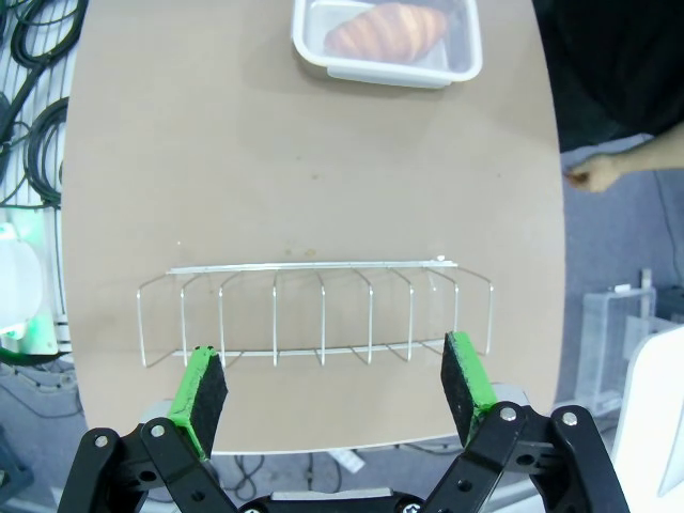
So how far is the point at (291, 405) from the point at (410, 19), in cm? 42.7 centimetres
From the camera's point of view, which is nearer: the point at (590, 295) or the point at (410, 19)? The point at (410, 19)
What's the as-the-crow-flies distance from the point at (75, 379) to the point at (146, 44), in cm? 128.2 centimetres
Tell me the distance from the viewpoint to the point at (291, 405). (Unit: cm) 39.7 centimetres
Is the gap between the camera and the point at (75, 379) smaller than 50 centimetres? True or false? False
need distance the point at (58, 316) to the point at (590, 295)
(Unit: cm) 175.6 centimetres
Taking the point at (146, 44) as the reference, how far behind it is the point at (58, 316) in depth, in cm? 11.6 centimetres
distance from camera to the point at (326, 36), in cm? 36.9 centimetres
